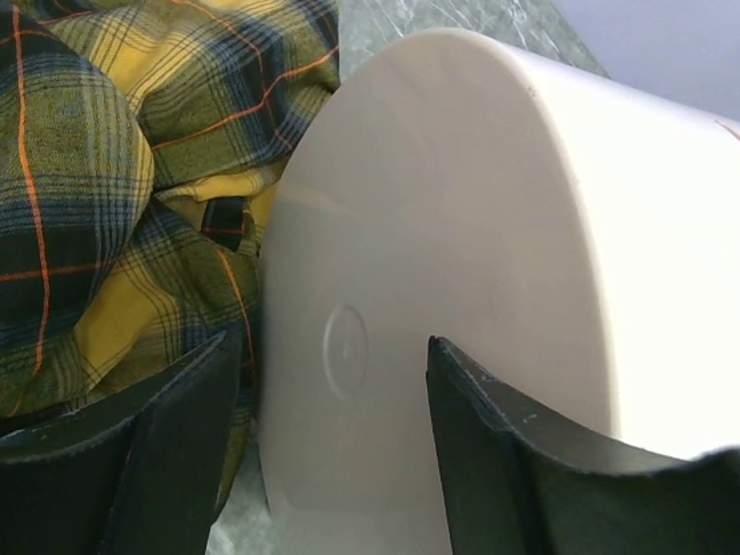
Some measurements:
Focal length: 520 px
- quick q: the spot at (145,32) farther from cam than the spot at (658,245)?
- yes
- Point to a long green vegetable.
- not in frame
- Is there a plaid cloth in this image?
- yes
